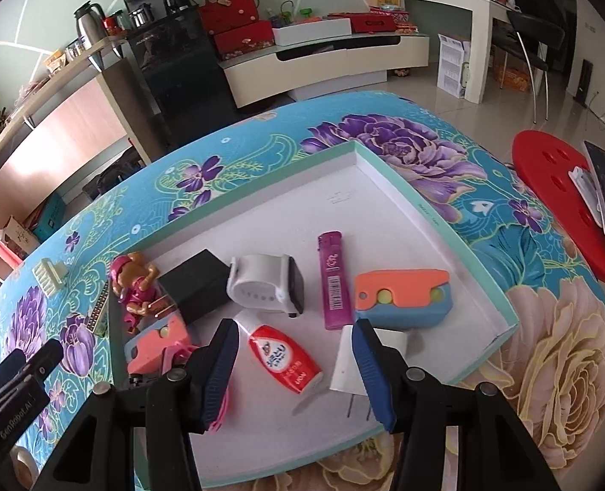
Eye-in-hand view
Q1. In three-dimensional space, how far apart are the tray at (395, 231) and the black charger at (194, 285) (centimeters)?
A1. 17.0cm

Q2. In three-dimensional space, how far apart are the purple lighter at (333, 280) and the white watch at (267, 285) (centimeters)?
A2. 5.7cm

Q3. In three-dimensional space, how far apart are the pink toy dog at (133, 285) and the spot at (184, 138) (centimeters)?
A3. 114.5cm

Q4. In three-dimensional space, how far apart are the red-and-white bottle at (286, 359) and the orange-and-blue toy at (403, 300) (centimeters)?
A4. 8.6cm

Q5. In three-dimensional space, how far apart are the spot at (242, 359) and the spot at (326, 277) (centimeters)?
A5. 8.9cm

